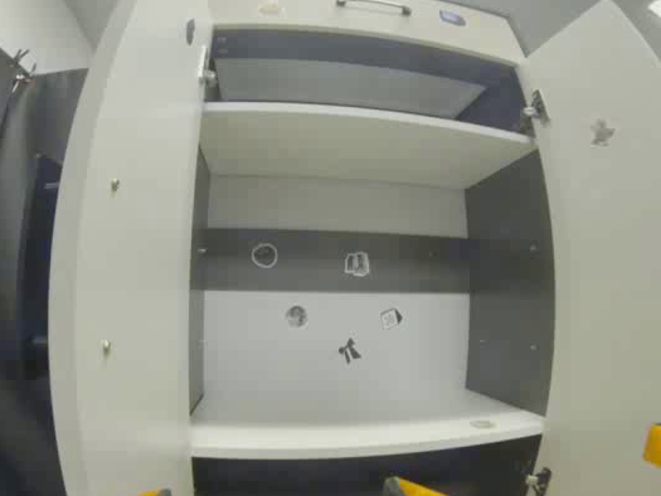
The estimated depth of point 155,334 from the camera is two hundred seventy-eight millimetres.
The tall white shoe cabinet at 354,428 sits four hundred fifty-three millimetres from the camera.
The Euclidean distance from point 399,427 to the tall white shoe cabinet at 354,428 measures fifty-nine millimetres.
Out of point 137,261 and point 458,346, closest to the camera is point 137,261.
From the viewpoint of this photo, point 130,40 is one hundred ninety-seven millimetres away.
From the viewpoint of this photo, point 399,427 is four hundred fifty-seven millimetres away.
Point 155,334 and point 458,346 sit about six hundred twenty-four millimetres from each other.
